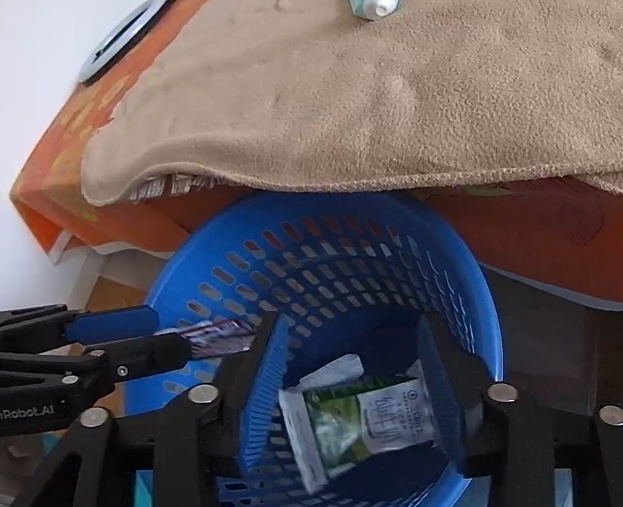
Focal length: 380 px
The surface at column 148, row 149 has a depth from the camera of 25.6 centimeters.
The surface at column 159, row 117 has a depth from the camera of 29.1 centimeters.
The surface at column 231, row 137 has a depth from the camera of 20.8 centimeters.
The surface at column 598, row 39 has a depth from the camera of 13.1 centimeters.
The surface at column 149, row 75 has a depth from the camera of 35.8 centimeters.
